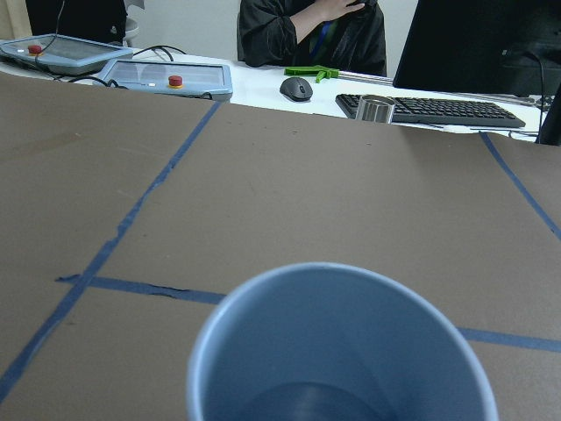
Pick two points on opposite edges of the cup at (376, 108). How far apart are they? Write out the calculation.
Physical size: about 5.5 cm
Opposite edges: (358, 106), (392, 111)
Size in the image = sqrt((392 - 358)^2 + (111 - 106)^2) = 34 px
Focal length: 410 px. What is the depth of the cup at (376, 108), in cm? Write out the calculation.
Distance = focal length * physical size / size in the image = 410 * 5.5 / 34 = 66.3 cm
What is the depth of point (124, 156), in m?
0.443
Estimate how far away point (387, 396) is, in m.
0.186
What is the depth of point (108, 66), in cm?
95.4
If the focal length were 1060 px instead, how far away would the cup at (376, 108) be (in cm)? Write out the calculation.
Distance = focal length * physical size / size in the image = 1060 * 5.5 / 34 = 171.5 cm
